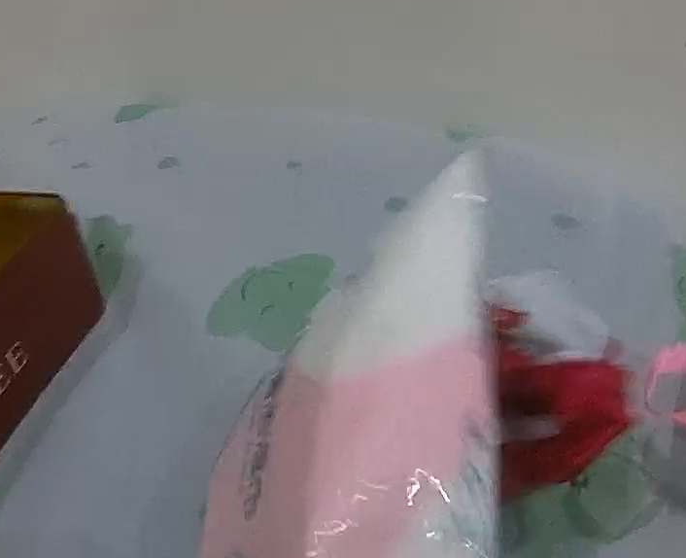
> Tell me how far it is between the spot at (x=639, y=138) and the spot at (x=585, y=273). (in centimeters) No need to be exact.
~10 centimetres
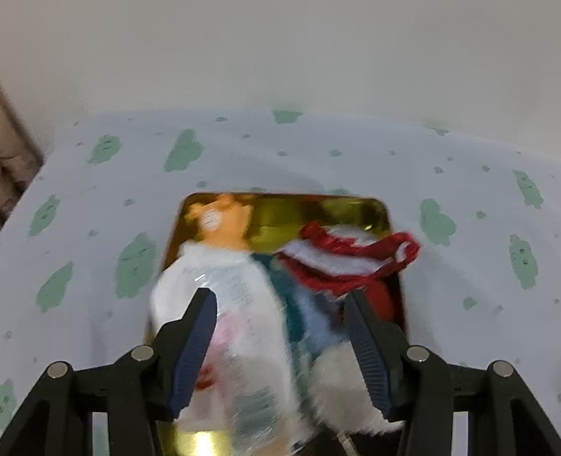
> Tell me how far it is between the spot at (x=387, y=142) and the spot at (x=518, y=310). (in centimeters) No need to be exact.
~25 centimetres
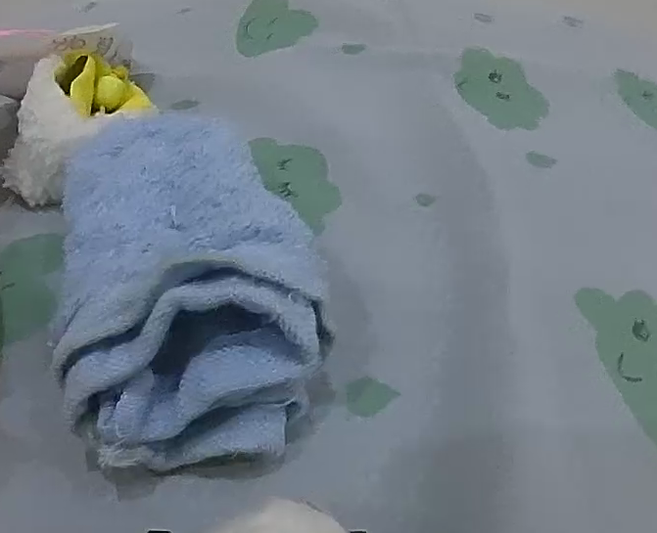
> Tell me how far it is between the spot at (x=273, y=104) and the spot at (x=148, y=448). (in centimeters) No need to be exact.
~17 centimetres
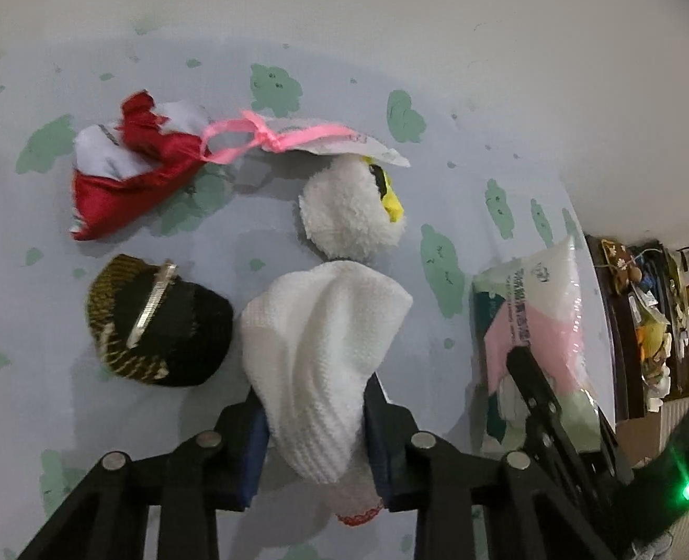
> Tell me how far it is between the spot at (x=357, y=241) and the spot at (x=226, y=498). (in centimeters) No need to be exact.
~14 centimetres
